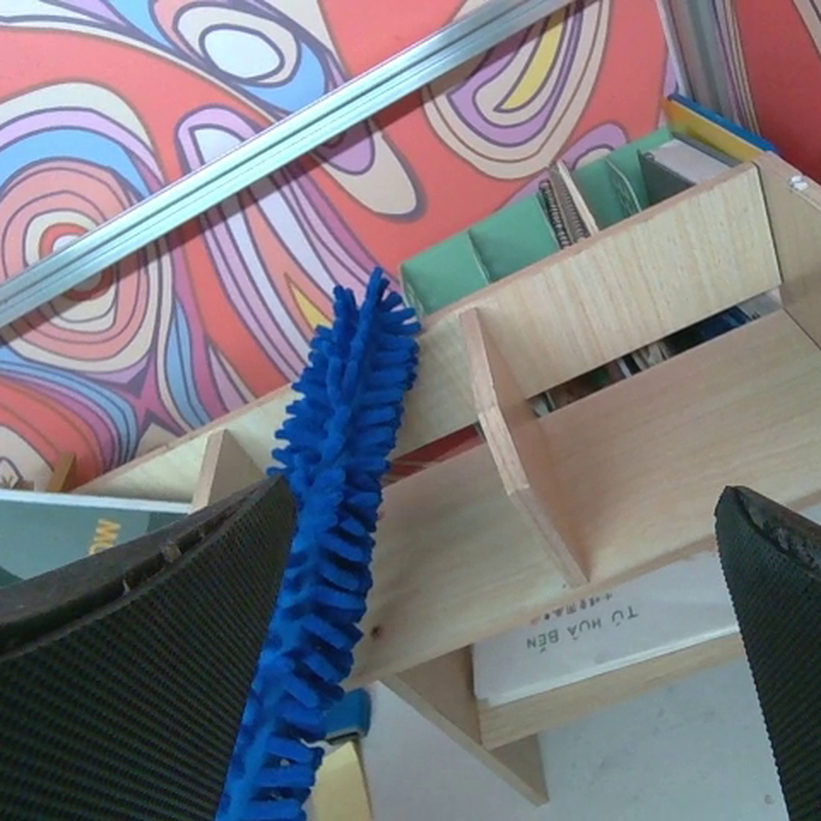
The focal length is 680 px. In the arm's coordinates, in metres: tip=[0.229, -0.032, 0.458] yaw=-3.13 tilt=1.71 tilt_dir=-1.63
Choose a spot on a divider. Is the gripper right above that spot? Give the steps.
Divider: at (519, 448)
Spot straight below the gripper: (718, 808)
Gap right in the image ≈ -0.046 m
Gap up in the image ≈ 0.141 m
Image right, in the arm's axes = (cos(yaw), sin(yaw)) = (cos(-3.13), sin(-3.13)) = (-1.000, -0.012)
Image up, in the arm's axes = (-sin(yaw), cos(yaw)) = (0.012, -1.000)
Move = gap right × image right + gap up × image up = -0.046 × (-1.000, -0.012) + 0.141 × (0.012, -1.000) = (0.048, -0.140) m
New position = tip + move = (0.229, -0.032) + (0.048, -0.140) = (0.277, -0.172) m
Length of the move = √(0.048² + (-0.140)²) = 0.148 m
Lined up (within 0.02 m)? 0.148 ≥ 0.02, so no
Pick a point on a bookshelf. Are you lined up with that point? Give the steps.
Bookshelf: at (804, 406)
Spot straight below the gripper: (718, 808)
Gap right in the image ≈ 0.096 m
Gap up in the image ≈ 0.198 m
Image right, in the arm's axes = (cos(yaw), sin(yaw)) = (cos(-3.13), sin(-3.13)) = (-1.000, -0.012)
Image up, in the arm's axes = (-sin(yaw), cos(yaw)) = (0.012, -1.000)
Move = gap right × image right + gap up × image up = 0.096 × (-1.000, -0.012) + 0.198 × (0.012, -1.000) = (-0.094, -0.199) m
New position = tip + move = (0.229, -0.032) + (-0.094, -0.199) = (0.135, -0.231) m
Length of the move = √((-0.094)² + (-0.199)²) = 0.220 m
Lined up (within 0.02 m)? 0.220 ≥ 0.02, so no
